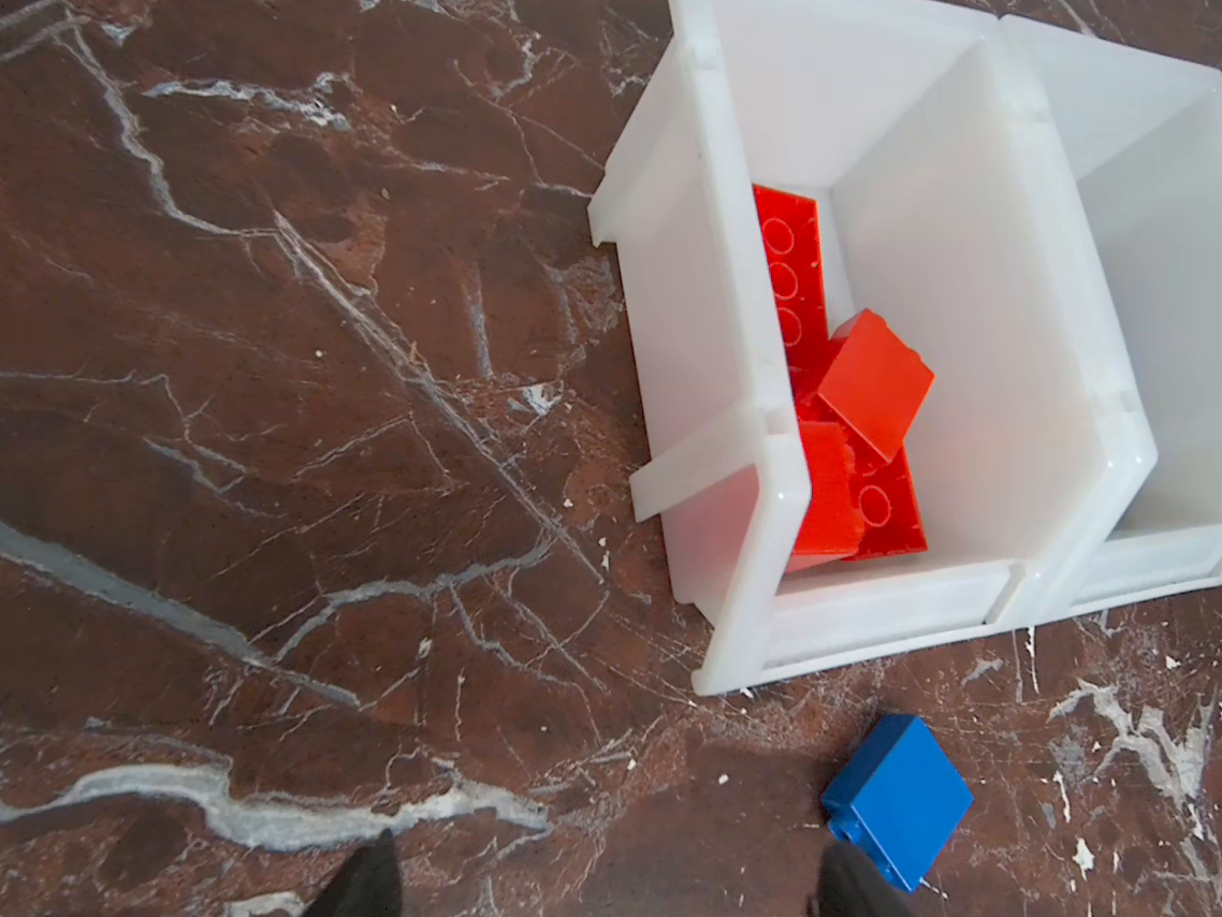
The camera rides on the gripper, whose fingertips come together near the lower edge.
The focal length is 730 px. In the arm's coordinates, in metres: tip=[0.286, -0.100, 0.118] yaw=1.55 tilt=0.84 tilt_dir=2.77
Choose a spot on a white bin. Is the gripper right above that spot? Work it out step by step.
White bin: at (850, 93)
Going straight down, the gripper lands at: (448, 805)
Error right in the image ≈ 0.111 m
Error up in the image ≈ 0.206 m
Image right, in the arm's axes = (cos(yaw), sin(yaw)) = (cos(1.55), sin(1.55)) = (0.021, 1.000)
Image up, in the arm's axes = (-sin(yaw), cos(yaw)) = (-1.000, 0.021)
Move = error right × image right + error up × image up = 0.111 × (0.021, 1.000) + 0.206 × (-1.000, 0.021) = (-0.204, 0.115) m
Goal = tip + move = (0.286, -0.100) + (-0.204, 0.115) = (0.082, 0.015) m
Distance to move = √((-0.204)² + 0.115²) = 0.234 m
Lined up (within 0.02 m)? 0.234 ≥ 0.02, so no
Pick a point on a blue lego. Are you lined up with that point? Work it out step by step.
Blue lego: at (901, 796)
Going straight down, the gripper lands at: (448, 805)
Error right in the image ≈ 0.136 m
Error up in the image ≈ -0.001 m
Image right, in the arm's axes = (cos(yaw), sin(yaw)) = (cos(1.55), sin(1.55)) = (0.021, 1.000)
Image up, in the arm's axes = (-sin(yaw), cos(yaw)) = (-1.000, 0.021)
Move = error right × image right + error up × image up = 0.136 × (0.021, 1.000) + (-0.001) × (-1.000, 0.021) = (0.004, 0.136) m
Goal = tip + move = (0.286, -0.100) + (0.004, 0.136) = (0.290, 0.036) m
Distance to move = √(0.004² + 0.136²) = 0.136 m
Lined up (within 0.02 m)? 0.136 ≥ 0.02, so no
